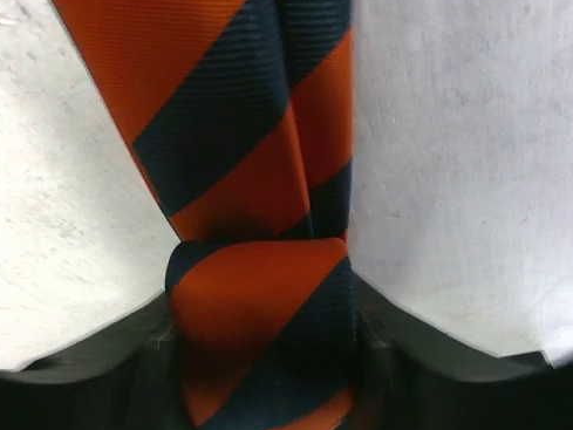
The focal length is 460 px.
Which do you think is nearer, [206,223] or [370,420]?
[370,420]

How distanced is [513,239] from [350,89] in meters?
0.081

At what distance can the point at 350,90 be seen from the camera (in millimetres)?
89

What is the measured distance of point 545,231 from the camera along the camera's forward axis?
0.448 ft

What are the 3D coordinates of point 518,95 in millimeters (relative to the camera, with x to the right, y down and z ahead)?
(48, -25, 97)

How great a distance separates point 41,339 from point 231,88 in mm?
158

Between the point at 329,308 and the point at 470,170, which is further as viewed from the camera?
the point at 470,170

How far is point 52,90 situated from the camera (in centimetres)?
9.1

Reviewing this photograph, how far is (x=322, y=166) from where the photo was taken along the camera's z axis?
0.099 m

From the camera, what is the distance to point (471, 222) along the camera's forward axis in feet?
0.432

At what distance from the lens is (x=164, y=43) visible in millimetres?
71

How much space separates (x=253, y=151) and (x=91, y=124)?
1.49 inches

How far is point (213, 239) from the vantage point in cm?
10.6

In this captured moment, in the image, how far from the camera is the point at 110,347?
77 mm

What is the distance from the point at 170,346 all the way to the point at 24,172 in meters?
0.061

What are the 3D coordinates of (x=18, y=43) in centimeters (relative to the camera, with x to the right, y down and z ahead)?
(-4.9, -3.2, 8.2)

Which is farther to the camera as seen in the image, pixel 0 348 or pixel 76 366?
pixel 0 348
